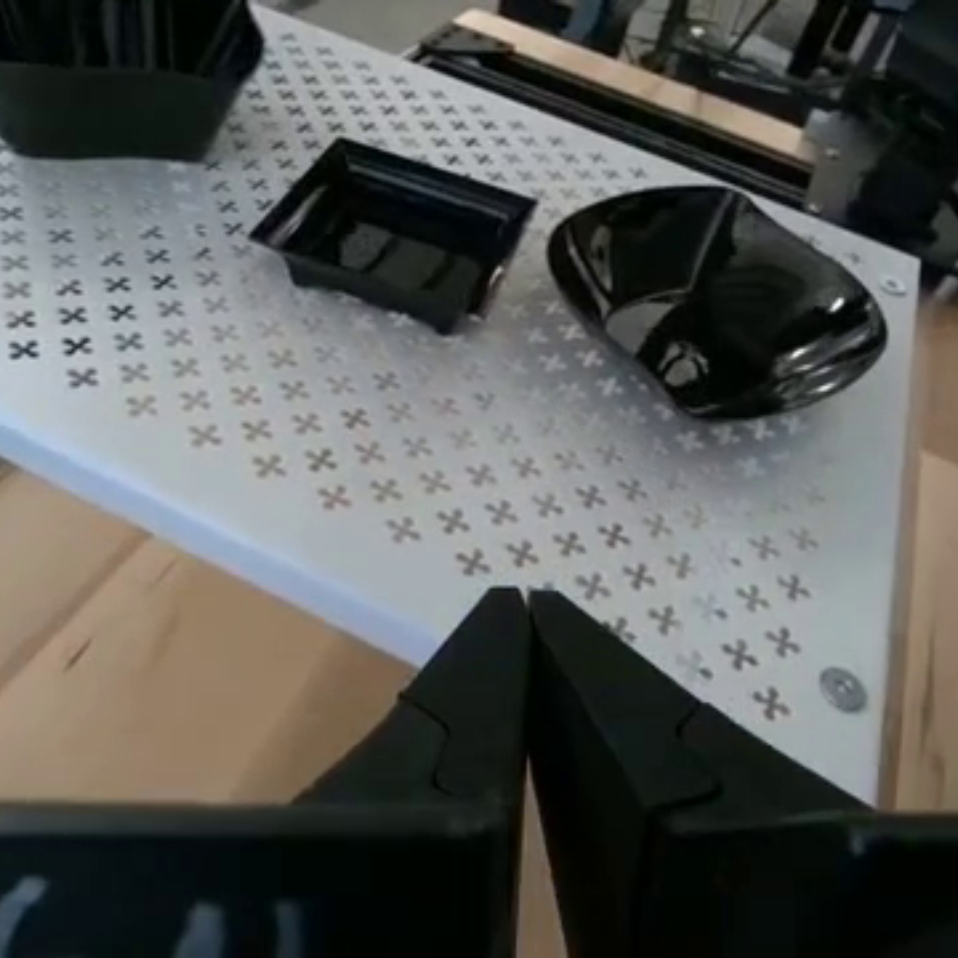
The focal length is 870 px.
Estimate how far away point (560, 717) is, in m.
0.084
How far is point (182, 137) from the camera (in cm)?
23.8
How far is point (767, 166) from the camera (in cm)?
64.9
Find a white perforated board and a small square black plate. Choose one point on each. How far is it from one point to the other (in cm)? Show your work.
White perforated board: at (395, 467), depth ≈ 18.9 cm
Small square black plate: at (389, 230), depth ≈ 23.7 cm
Gap across the image ≈ 6.6 cm
Depth gap = 23.7 − 18.9 = 4.8 cm
Total distance = √(gap across the image² + depth gap²) = √(6.6² + 4.8²) = 8.2 cm
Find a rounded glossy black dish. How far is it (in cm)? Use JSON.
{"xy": [738, 315], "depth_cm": 21.5}
